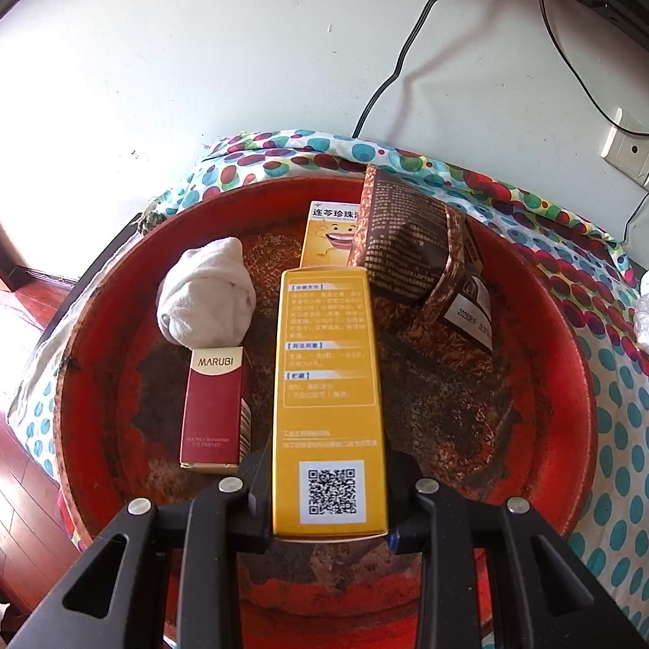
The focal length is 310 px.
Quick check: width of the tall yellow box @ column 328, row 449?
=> ~30 mm
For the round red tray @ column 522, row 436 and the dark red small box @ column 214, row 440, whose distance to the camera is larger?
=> The round red tray
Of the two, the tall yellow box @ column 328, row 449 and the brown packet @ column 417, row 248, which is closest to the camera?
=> The tall yellow box
